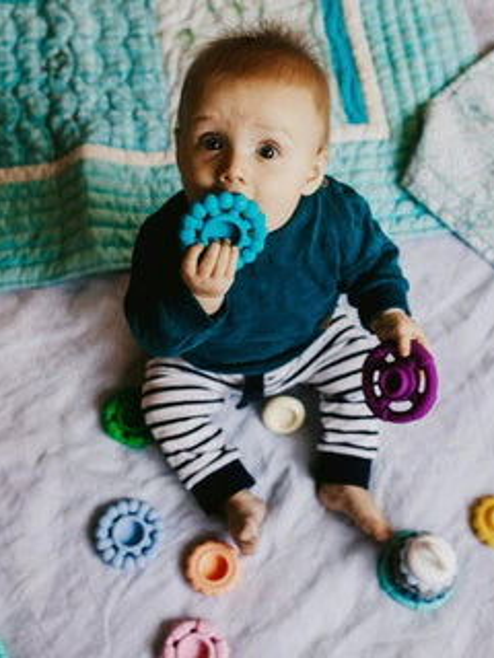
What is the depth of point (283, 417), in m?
0.94
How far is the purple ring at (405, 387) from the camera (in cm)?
76.3
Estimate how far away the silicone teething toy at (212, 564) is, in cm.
86.3
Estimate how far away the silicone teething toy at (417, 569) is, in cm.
84.2
